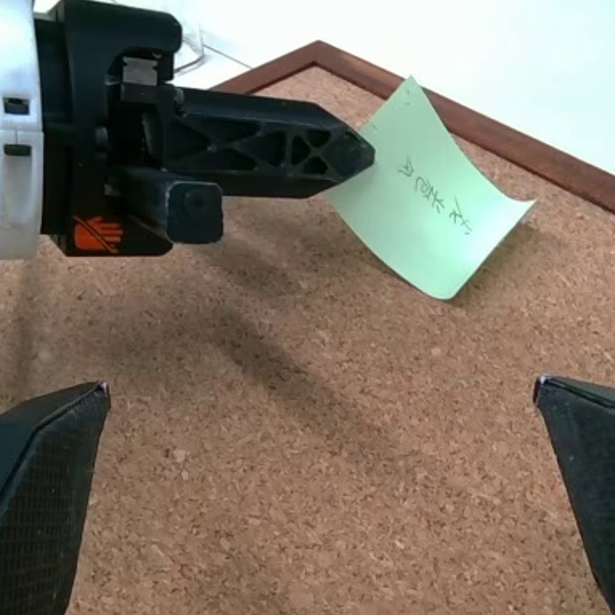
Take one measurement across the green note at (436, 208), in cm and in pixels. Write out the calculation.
Actual size ≈ 6.0 cm
Edges: (363, 135), (487, 259)
Apparent size = sqrt((487 - 363)^2 + (259 - 135)^2) = 175 px
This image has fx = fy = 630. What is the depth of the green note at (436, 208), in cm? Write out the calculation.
Depth = focal length * actual size / apparent size = 630 * 6.0 / 175 = 21.6 cm
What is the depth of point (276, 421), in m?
0.19
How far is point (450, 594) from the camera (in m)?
0.15
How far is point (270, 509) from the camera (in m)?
0.17
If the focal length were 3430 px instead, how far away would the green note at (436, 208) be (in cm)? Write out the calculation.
Depth = focal length * actual size / apparent size = 3430 * 6.0 / 175 = 117.6 cm
